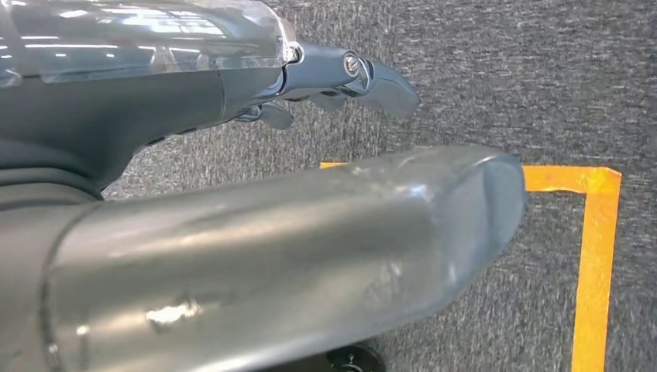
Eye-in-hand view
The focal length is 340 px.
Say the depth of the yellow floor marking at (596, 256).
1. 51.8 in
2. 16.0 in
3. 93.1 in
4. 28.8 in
2. 16.0 in
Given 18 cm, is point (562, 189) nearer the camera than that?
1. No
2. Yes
1. No
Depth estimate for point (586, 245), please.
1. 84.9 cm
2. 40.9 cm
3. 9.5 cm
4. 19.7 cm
2. 40.9 cm
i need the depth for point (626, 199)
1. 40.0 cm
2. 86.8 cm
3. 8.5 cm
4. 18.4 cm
1. 40.0 cm
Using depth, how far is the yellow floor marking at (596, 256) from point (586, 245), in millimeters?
18 mm
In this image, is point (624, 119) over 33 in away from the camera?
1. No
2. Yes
1. No
